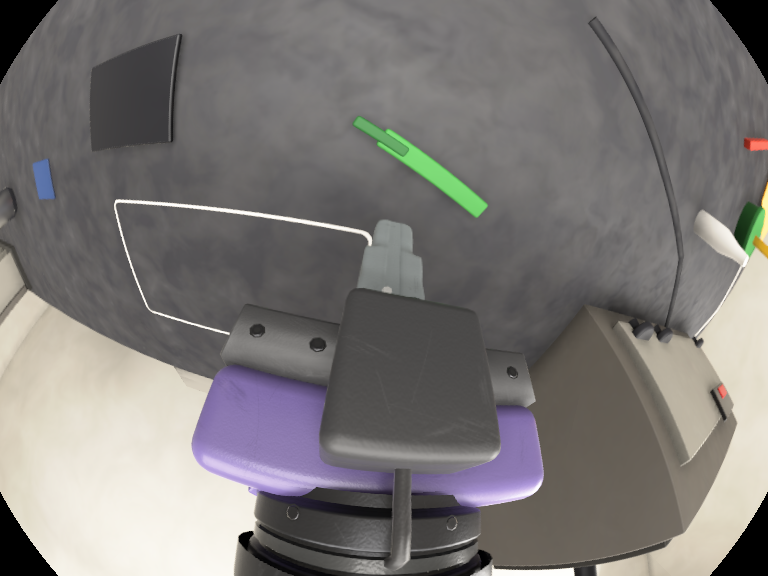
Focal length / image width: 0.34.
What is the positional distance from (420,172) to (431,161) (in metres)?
0.011

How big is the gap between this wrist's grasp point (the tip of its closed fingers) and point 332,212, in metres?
0.056

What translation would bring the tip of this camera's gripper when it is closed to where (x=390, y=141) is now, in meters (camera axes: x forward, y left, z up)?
(-0.009, 0.000, 0.063)

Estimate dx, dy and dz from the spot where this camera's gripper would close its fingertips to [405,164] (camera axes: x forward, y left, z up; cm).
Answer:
(0.2, -1.0, 5.3)

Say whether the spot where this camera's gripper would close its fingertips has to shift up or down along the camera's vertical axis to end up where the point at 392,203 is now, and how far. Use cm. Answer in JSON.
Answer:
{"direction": "up", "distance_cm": 3.2}

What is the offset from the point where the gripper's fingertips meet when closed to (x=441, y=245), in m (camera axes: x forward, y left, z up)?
(0.045, -0.041, 0.005)

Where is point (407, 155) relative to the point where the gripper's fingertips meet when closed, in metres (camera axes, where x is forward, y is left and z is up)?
(-0.003, -0.011, 0.057)

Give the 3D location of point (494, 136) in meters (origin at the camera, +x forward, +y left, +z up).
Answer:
(0.146, -0.075, 0.102)

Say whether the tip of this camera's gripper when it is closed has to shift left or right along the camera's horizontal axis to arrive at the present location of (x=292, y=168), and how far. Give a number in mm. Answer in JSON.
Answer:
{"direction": "left", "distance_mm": 67}

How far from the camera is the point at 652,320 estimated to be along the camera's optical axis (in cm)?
27.0

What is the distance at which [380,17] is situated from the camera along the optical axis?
0.320 ft

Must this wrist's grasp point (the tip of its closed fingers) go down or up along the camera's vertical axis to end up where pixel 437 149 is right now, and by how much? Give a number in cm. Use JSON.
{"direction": "up", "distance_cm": 6.3}

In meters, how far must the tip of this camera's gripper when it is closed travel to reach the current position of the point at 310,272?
0.091

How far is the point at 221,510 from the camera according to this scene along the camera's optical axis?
656 mm

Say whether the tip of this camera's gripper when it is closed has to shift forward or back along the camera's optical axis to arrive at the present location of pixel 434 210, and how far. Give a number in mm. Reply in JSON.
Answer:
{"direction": "forward", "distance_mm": 27}

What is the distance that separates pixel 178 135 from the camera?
133 millimetres

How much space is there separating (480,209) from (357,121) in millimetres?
104

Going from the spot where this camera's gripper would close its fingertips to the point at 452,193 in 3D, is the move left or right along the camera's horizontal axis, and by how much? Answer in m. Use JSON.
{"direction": "right", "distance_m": 0.044}

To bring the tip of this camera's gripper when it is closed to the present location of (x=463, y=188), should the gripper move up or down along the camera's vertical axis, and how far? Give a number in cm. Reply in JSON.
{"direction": "up", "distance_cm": 4.0}

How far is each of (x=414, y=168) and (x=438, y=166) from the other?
16 millimetres
